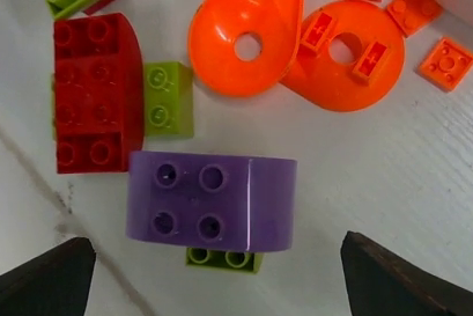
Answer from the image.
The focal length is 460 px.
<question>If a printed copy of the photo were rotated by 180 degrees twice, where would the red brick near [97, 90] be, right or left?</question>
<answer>left</answer>
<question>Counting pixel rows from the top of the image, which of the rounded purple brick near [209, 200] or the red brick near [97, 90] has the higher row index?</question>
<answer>the rounded purple brick</answer>
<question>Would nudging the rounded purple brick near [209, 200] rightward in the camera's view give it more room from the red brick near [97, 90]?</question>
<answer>yes</answer>
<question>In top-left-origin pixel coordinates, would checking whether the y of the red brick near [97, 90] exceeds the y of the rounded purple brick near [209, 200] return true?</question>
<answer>no</answer>
